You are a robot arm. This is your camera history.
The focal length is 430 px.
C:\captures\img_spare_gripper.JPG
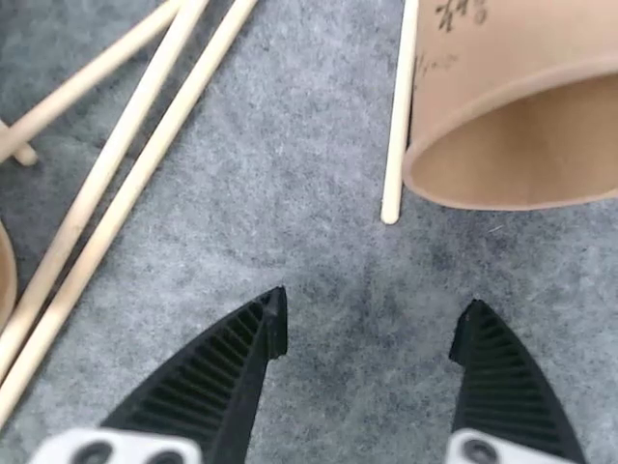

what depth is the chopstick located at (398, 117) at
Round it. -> about 14 centimetres
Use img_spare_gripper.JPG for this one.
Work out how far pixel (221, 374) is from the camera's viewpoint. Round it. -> about 9 centimetres
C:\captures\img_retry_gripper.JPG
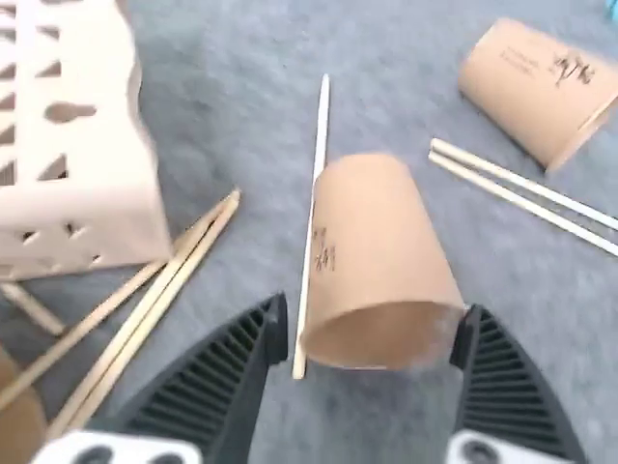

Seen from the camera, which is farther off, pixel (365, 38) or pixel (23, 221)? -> pixel (365, 38)
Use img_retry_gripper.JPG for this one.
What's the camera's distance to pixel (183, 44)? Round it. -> about 28 centimetres
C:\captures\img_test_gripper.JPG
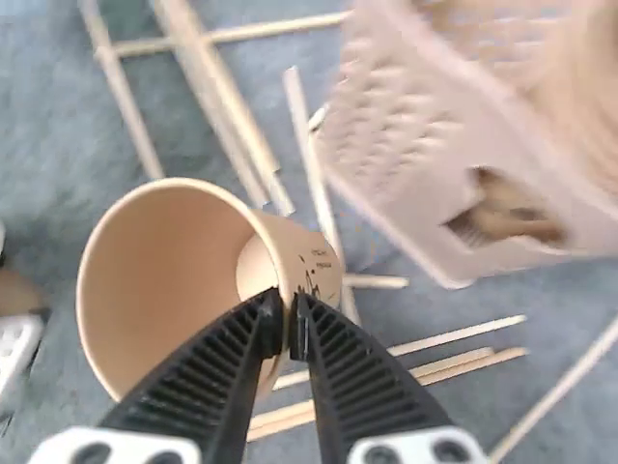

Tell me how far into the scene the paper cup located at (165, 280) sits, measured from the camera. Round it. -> about 19 centimetres
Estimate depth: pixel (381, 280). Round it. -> about 28 centimetres
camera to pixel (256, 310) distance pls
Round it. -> about 12 centimetres
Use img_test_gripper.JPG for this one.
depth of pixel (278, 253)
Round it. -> about 13 centimetres
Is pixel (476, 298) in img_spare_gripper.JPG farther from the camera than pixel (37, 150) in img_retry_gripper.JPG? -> no
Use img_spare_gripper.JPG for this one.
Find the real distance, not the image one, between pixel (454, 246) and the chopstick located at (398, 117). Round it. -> about 5 centimetres
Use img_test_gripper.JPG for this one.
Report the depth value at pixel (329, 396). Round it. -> about 9 centimetres
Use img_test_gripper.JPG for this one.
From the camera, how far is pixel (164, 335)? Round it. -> about 18 centimetres
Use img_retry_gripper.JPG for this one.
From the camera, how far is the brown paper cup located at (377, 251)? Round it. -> about 17 centimetres
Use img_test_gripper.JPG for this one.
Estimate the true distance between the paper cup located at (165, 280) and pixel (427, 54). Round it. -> about 13 centimetres
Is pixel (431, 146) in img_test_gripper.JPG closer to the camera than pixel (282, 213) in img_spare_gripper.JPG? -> no
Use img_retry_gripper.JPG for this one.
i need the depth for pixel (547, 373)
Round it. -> about 24 centimetres
